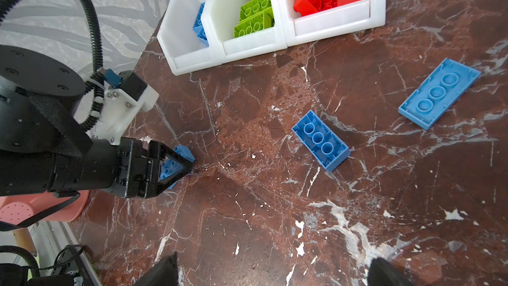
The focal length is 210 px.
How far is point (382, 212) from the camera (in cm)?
20.4
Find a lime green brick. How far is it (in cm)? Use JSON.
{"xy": [257, 23], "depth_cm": 32.2}
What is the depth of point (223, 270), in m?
0.263
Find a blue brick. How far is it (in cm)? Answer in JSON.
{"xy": [170, 167], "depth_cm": 33.0}
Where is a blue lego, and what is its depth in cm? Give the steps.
Location: (450, 79)
Edge pixels: (426, 79), (451, 104)
Apparent size = sqrt((451 - 426)^2 + (104 - 79)^2) = 35 px
True size: about 3.3 cm
Depth = focal length * true size / apparent size = 210 * 3.3 / 35 = 19.8 cm
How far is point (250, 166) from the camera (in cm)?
29.4
